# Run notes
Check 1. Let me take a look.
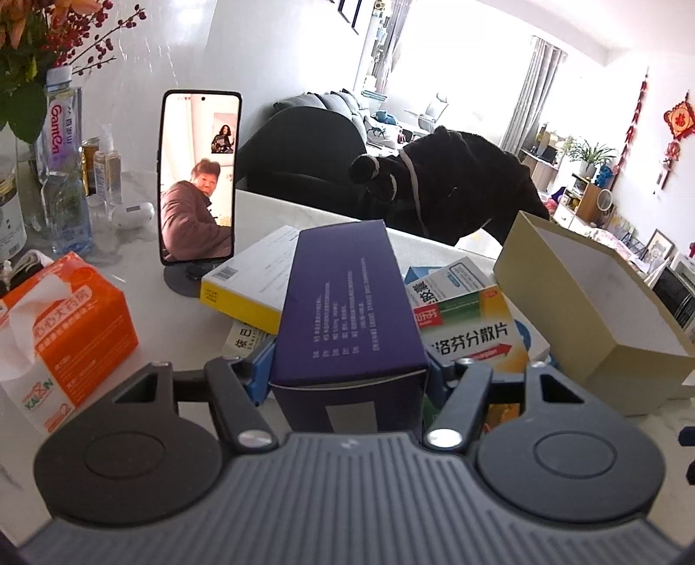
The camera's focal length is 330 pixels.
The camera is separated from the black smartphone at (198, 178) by 26.4 centimeters.
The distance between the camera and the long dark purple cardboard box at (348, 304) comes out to 13.3 centimeters.
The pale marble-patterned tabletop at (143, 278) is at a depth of 30.9 centimeters.
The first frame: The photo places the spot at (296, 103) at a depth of 125.3 centimeters.
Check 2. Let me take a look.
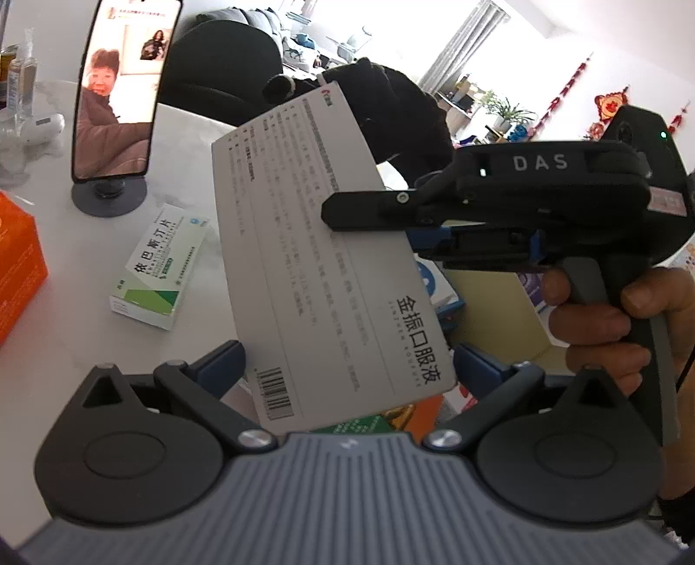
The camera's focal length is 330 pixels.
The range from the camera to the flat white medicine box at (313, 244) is 15.3 centimeters.
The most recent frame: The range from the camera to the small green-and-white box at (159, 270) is 21.3 centimeters.
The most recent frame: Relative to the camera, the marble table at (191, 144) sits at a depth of 37.7 centimeters.
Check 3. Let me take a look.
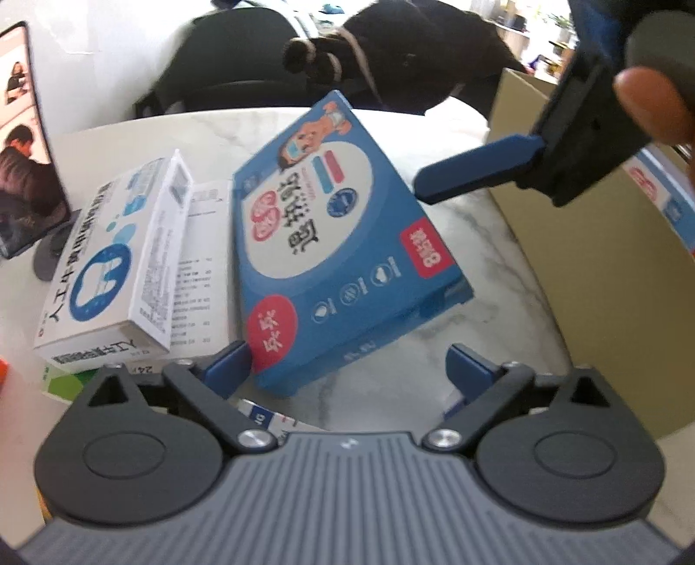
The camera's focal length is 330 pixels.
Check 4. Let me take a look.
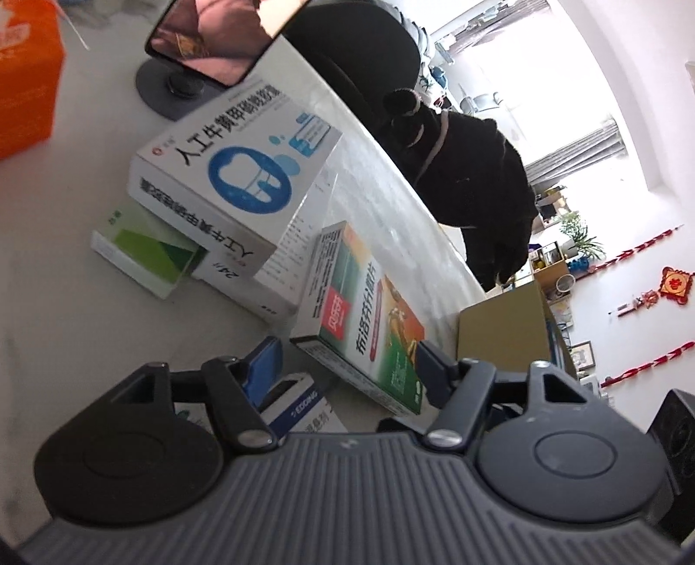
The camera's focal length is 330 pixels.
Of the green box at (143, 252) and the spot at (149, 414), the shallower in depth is the spot at (149, 414).
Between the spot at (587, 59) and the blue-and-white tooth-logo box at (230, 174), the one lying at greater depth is the spot at (587, 59).
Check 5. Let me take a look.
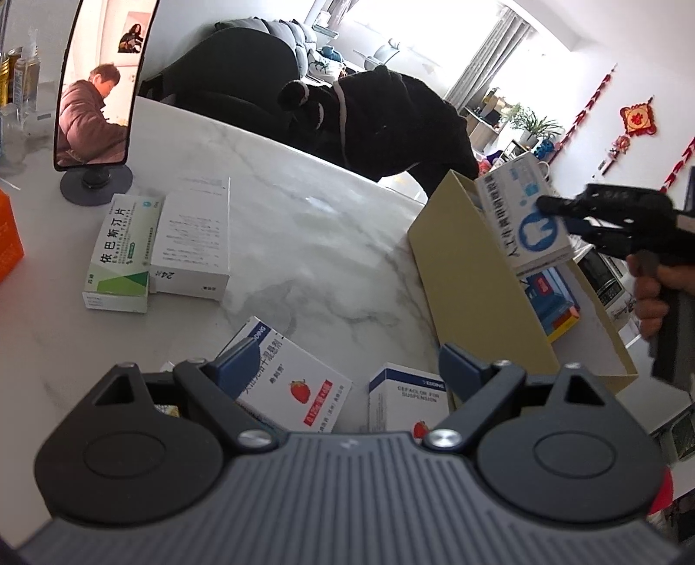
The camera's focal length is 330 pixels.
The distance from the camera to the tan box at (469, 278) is 30.9 centimeters.
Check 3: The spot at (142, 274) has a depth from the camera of 12.4 centimeters.
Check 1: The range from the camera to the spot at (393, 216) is 99.9 centimeters.
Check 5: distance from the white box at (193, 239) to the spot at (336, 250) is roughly 16.8 centimeters
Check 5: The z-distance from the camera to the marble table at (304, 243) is 34.5 centimeters.
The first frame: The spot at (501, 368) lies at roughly 20.3 centimeters from the camera.
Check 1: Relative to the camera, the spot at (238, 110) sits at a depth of 26.2 centimeters.
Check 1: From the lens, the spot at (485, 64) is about 343.4 centimeters away.
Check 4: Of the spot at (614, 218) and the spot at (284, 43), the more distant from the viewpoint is the spot at (614, 218).
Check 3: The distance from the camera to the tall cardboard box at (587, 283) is 15.1 centimeters.
